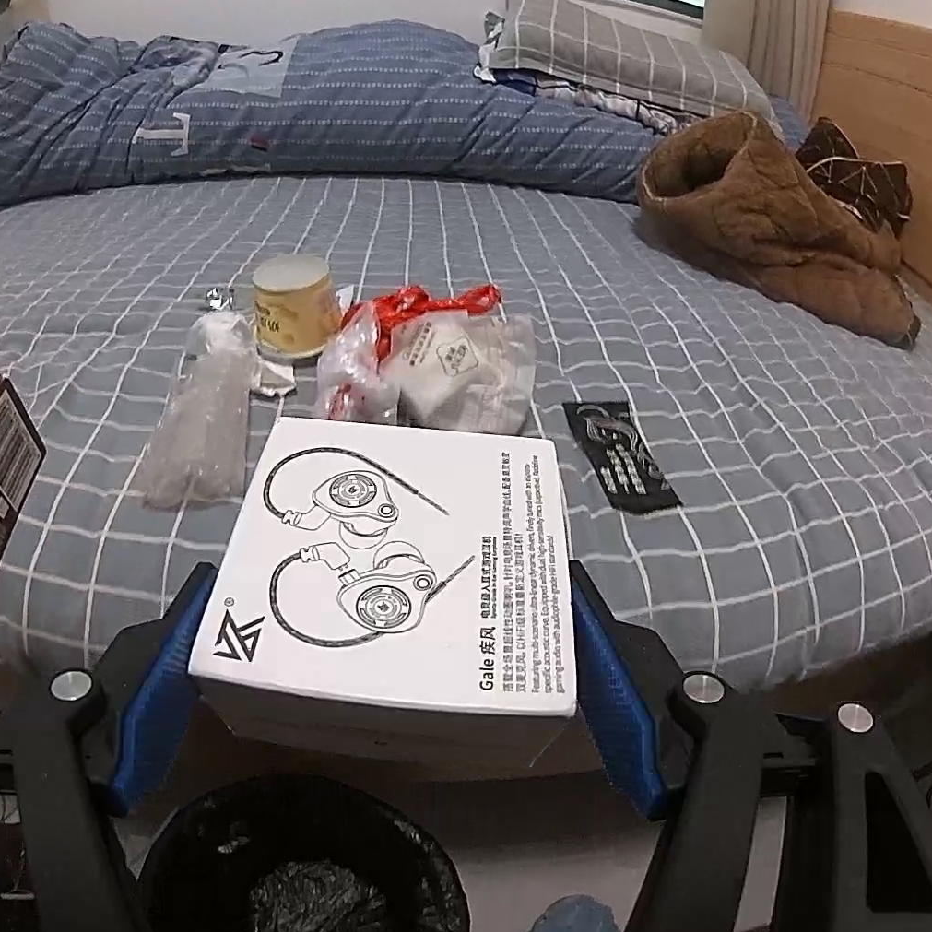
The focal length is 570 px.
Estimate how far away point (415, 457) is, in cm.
12.6
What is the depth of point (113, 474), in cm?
36.3
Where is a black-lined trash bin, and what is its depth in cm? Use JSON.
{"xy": [307, 910], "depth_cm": 45.4}
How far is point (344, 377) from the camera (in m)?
0.380
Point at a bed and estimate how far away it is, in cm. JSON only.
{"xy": [796, 477], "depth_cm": 36.3}
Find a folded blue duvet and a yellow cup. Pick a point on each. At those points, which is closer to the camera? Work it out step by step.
Folded blue duvet: pixel (289, 108), depth ~ 90.2 cm
Yellow cup: pixel (293, 306), depth ~ 44.3 cm
Depths: 44.3 < 90.2
Answer: yellow cup
